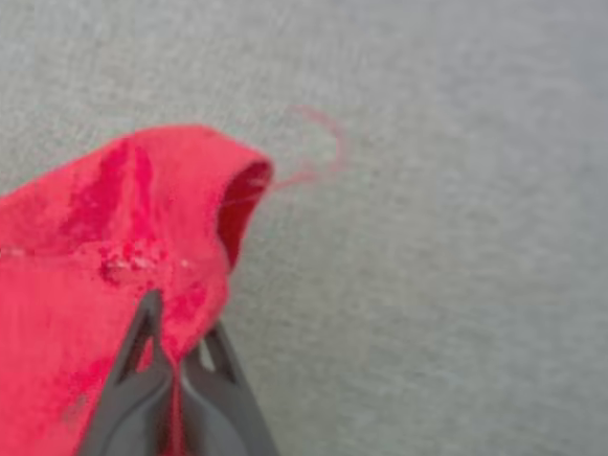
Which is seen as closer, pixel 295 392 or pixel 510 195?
pixel 295 392

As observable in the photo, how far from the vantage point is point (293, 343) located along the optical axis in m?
0.166

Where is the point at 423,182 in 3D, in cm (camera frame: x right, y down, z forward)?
(3.9, -1.5, 19.5)

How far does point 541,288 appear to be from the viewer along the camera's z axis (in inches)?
7.49

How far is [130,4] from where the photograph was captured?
19.9 cm

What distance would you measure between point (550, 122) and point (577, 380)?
0.092 meters

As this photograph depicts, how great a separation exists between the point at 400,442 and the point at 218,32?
0.522 ft

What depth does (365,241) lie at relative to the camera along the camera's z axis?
0.182 metres

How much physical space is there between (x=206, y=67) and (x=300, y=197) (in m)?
0.062

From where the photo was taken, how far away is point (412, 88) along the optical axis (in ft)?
0.685

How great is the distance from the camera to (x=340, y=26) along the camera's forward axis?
0.214 metres

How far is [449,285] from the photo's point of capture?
7.23 inches

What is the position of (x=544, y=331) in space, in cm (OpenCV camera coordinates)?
(7.6, 3.4, 18.5)

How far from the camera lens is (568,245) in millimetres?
198

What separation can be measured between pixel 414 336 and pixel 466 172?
0.063 metres

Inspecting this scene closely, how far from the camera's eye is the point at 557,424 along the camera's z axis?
0.177 m

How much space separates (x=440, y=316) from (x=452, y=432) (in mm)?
36

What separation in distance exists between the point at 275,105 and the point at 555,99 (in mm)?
104

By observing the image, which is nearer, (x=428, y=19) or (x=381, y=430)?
(x=381, y=430)

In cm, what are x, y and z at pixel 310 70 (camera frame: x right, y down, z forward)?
(0.1, -5.8, 20.3)

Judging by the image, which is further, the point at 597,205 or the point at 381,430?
the point at 597,205
